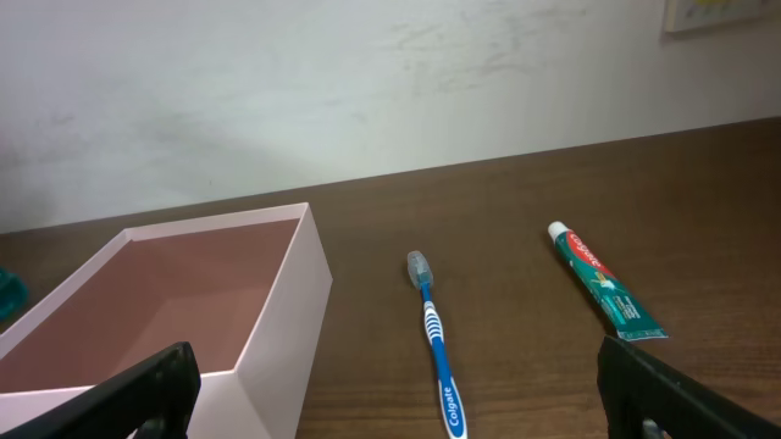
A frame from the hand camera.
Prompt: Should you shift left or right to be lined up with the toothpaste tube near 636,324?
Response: Right, no doubt.

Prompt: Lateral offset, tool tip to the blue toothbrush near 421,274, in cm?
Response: I'd say 3.0 cm to the right.

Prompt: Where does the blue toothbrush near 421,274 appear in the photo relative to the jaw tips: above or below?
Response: In the photo, the blue toothbrush near 421,274 is above the jaw tips.

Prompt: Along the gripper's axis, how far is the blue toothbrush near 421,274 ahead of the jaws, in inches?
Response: Roughly 9.4 in.

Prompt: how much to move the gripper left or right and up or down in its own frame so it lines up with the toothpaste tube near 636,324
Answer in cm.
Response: It's 17.8 cm to the right and 11.6 cm down in the gripper's frame.

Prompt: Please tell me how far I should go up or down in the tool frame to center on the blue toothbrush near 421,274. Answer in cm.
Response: Move the gripper 12.8 cm down.

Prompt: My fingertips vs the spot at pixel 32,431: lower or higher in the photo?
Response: The fingertips are higher in the photo.

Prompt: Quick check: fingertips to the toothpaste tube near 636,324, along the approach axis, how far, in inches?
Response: 6.1 in from the fingertips.

